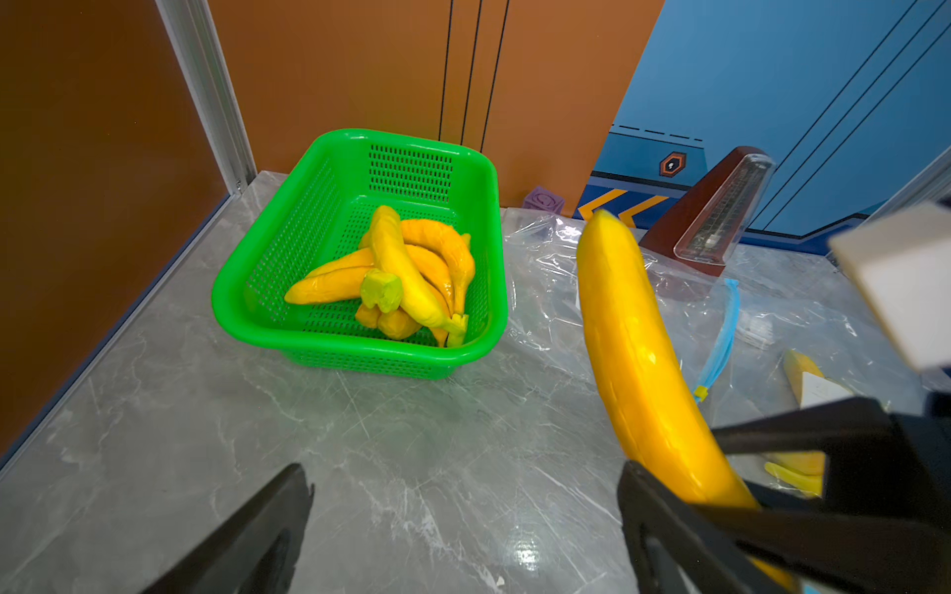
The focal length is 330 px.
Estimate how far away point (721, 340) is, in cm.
37.7
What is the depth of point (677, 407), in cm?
14.0
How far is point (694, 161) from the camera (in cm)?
58.7
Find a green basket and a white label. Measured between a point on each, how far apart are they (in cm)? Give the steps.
Green basket: at (361, 170), depth ≈ 53.3 cm
White label: at (820, 390), depth ≈ 33.8 cm
Offset across the image ≈ 59.5 cm
Depth offset = 53.3 − 33.8 = 19.5 cm
Total distance = √(offset across the image² + depth offset²) = √(59.5² + 19.5²) = 62.6 cm
